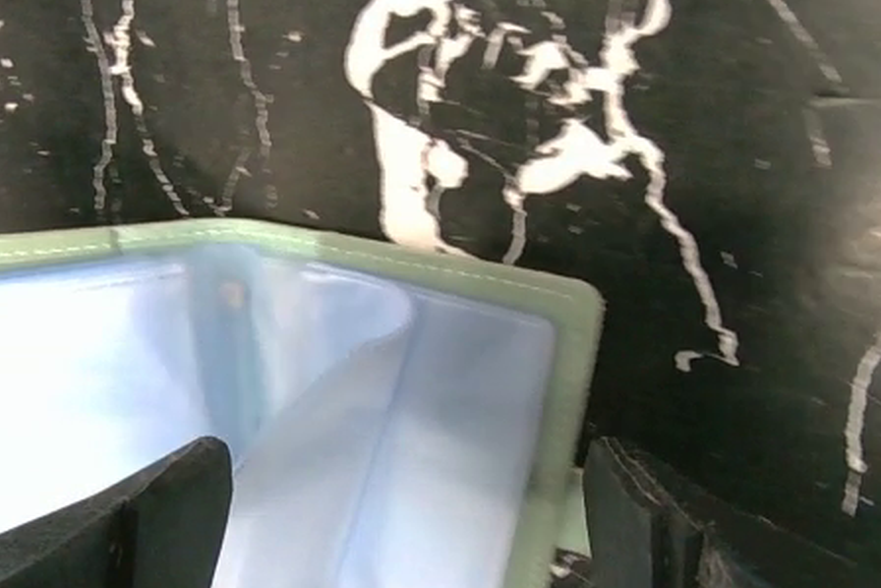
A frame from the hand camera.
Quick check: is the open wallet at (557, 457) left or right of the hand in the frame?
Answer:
right
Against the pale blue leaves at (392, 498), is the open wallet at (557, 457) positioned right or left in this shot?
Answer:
right
